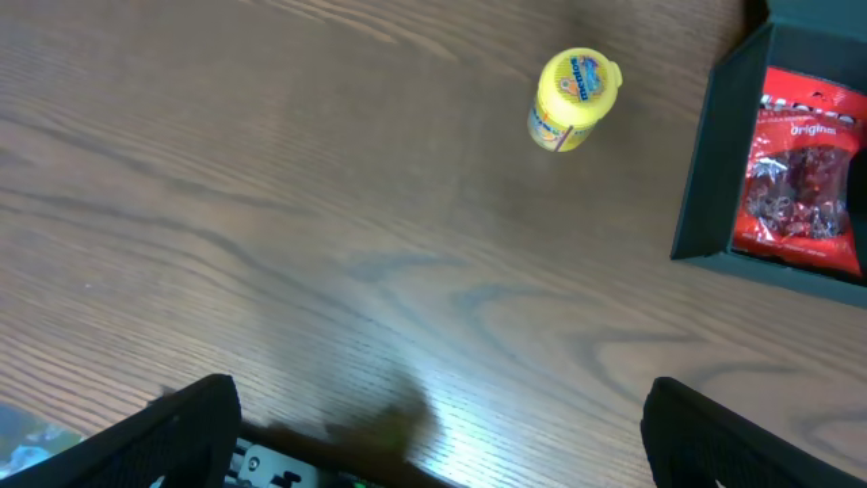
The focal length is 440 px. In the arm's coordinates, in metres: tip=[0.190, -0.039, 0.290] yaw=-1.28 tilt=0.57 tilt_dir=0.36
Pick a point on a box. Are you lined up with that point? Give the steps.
Box: pixel (808, 41)
Going straight down, the gripper lands at: (449, 318)
Error right in the picture ≈ 0.266 m
Error up in the picture ≈ 0.212 m
Picture right, in the arm's axes = (cos(yaw), sin(yaw)) = (cos(-1.28), sin(-1.28)) = (0.287, -0.958)
Picture up, in the arm's axes = (-sin(yaw), cos(yaw)) = (0.958, 0.287)
Move = error right × picture right + error up × picture up = 0.266 × (0.287, -0.958) + 0.212 × (0.958, 0.287) = (0.279, -0.194) m
Goal = tip + move = (0.190, -0.039) + (0.279, -0.194) = (0.469, -0.233) m
Length of the move = √(0.279² + (-0.194)²) = 0.340 m
Lined up (within 0.02 m)? 0.340 ≥ 0.02, so no
